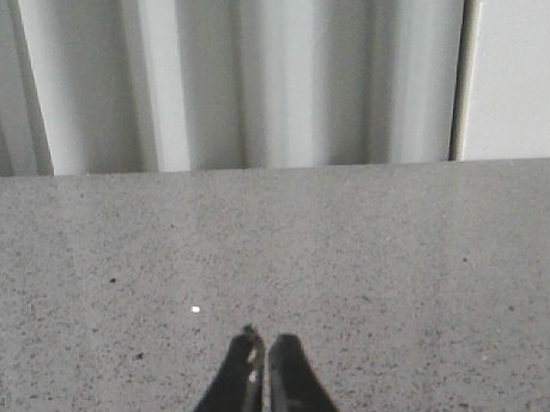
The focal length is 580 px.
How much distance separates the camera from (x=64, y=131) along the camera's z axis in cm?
62.3

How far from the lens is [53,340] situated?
360 mm

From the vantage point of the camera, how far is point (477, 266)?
1.384ft

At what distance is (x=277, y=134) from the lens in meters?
0.626

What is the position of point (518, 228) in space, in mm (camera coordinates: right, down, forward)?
(193, 18, 473)

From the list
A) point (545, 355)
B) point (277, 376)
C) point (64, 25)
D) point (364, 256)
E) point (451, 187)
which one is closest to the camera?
point (277, 376)

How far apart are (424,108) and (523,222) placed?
17.0 centimetres

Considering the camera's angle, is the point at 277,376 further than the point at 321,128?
No

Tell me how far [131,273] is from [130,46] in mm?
280

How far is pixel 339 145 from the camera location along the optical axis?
628 millimetres

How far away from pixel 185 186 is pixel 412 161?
0.791 feet

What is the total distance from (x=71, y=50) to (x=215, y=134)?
167 millimetres

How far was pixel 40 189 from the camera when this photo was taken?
584 millimetres

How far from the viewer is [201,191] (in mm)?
567

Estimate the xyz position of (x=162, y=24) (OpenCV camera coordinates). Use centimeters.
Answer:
(-10.9, -17.6, 57.1)

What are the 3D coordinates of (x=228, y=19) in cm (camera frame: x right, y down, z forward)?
(-4.7, -18.6, 58.9)

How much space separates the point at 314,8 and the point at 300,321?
323 millimetres

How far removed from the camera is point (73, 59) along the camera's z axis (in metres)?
0.601

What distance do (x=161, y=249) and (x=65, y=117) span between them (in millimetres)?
241

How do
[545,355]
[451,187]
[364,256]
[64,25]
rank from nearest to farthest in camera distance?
[545,355]
[364,256]
[451,187]
[64,25]

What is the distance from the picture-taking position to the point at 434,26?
565mm

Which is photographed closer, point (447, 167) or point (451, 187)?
point (451, 187)
